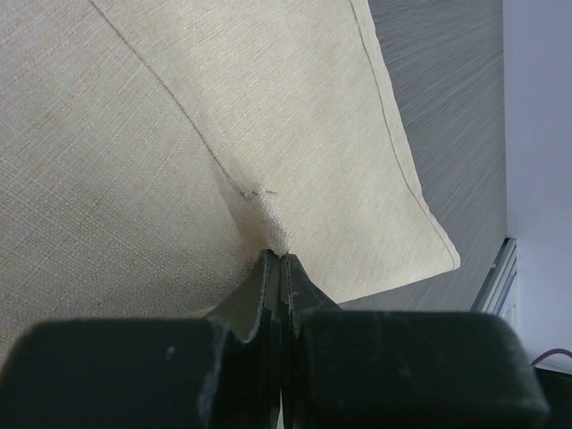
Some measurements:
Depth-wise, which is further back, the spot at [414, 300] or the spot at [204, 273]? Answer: the spot at [414, 300]
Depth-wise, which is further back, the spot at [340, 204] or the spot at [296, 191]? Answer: the spot at [340, 204]
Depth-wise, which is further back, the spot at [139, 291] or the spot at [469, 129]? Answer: the spot at [469, 129]
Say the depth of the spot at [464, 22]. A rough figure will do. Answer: roughly 367mm
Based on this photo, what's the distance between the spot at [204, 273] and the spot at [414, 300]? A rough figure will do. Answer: roughly 237mm
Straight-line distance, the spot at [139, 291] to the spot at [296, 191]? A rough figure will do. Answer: roughly 95mm
